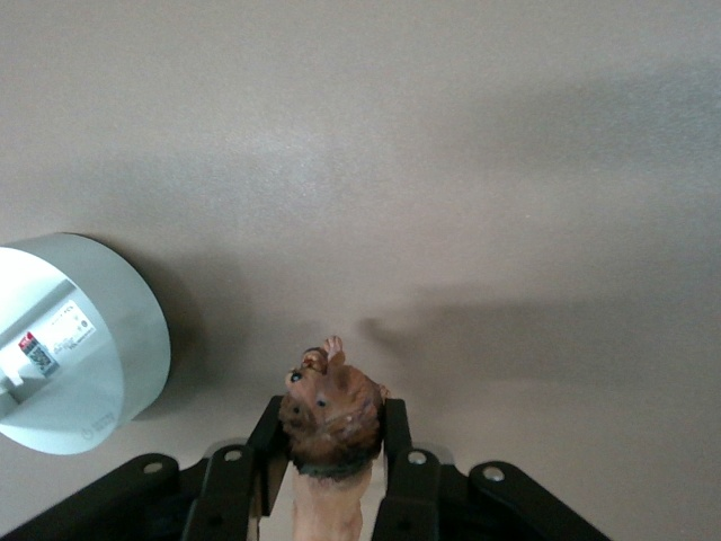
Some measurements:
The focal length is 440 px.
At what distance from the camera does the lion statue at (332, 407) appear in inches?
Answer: Maybe 5.1 inches.
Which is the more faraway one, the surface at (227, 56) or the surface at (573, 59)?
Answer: The surface at (227, 56) is the more distant one.
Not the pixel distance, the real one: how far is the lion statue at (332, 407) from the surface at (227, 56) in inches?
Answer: The distance is about 6.3 inches.
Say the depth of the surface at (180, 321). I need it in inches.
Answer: Its depth is about 9.4 inches.
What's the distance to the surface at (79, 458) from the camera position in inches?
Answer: About 11.4 inches.
